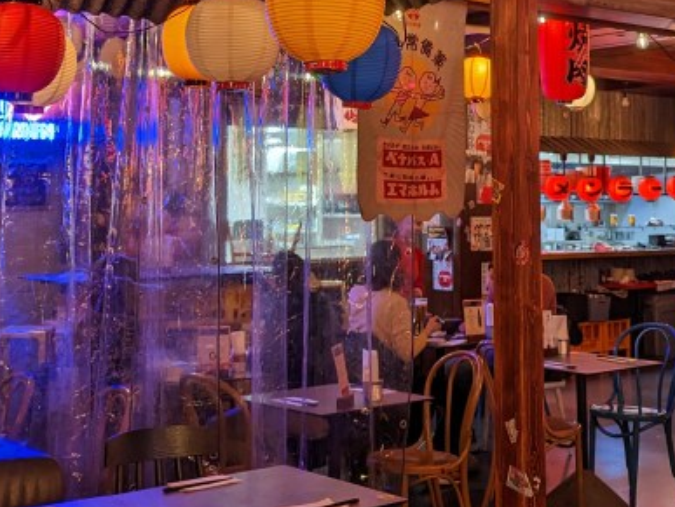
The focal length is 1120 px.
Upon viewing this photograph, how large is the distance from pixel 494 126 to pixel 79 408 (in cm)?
300

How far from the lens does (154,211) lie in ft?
19.9

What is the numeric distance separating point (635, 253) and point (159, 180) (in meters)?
10.7

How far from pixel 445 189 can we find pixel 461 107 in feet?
1.10

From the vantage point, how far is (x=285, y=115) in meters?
6.20

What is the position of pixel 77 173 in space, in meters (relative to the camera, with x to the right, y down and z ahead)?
(-1.34, -0.42, 5.86)

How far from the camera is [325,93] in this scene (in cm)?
621

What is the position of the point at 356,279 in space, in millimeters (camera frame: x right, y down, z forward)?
(110, 136, 6323)

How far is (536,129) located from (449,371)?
3.00 m

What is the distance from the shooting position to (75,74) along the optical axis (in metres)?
5.66

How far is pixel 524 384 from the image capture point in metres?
3.91

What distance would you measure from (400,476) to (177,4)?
2749 millimetres

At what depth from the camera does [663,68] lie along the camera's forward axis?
1164cm

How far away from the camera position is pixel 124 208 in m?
5.96

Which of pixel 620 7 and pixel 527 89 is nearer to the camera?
pixel 527 89

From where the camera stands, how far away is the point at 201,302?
6.22 meters

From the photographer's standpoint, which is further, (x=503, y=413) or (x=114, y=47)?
(x=114, y=47)

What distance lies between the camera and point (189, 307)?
6.20 m

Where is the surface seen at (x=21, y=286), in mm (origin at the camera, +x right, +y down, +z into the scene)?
(-1568, 151, 5730)

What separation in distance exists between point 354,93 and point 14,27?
1301 millimetres

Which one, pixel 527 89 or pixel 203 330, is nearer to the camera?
pixel 527 89
